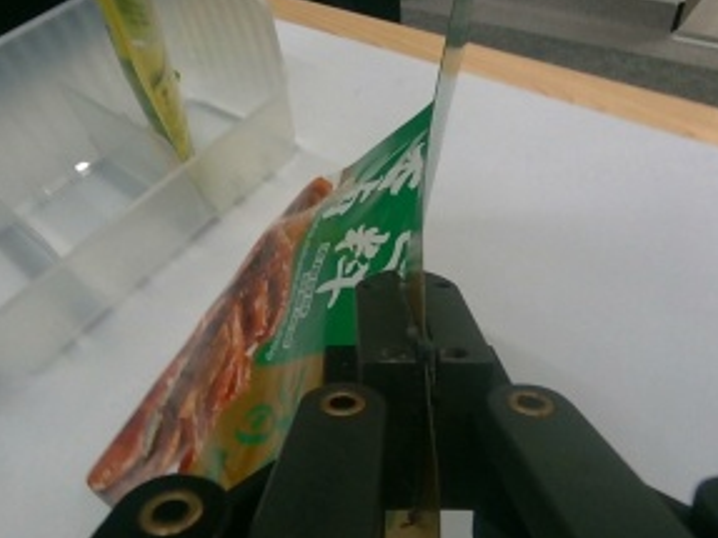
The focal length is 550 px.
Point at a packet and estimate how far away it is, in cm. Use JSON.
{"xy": [153, 78], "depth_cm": 25.7}
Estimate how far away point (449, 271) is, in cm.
27.2
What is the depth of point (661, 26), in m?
1.451
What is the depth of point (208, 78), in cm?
38.4
